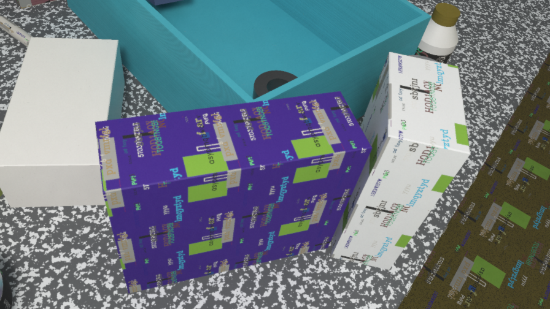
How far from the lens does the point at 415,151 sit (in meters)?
0.326

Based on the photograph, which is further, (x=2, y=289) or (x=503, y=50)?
(x=503, y=50)

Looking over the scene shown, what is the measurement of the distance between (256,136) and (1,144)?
0.771 feet

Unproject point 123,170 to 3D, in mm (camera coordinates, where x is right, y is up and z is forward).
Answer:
(-97, -10, 302)

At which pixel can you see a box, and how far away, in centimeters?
[403, 159], 33.4 centimeters

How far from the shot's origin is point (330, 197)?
1.255 feet

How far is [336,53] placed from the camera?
2.146ft

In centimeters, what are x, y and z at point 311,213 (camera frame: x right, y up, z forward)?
(3.0, -4.9, 39.4)

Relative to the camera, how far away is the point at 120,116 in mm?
524

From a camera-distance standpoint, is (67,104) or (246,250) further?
(67,104)

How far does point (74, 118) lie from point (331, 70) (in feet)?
0.803

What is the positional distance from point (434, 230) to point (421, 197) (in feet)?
0.476

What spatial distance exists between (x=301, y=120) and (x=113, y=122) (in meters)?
0.134

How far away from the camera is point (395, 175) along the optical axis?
34.8 cm

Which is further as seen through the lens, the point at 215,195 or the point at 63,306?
the point at 63,306

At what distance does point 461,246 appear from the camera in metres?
1.419

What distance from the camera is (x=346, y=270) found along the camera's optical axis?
1.463 feet

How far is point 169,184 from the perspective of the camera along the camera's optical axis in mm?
303
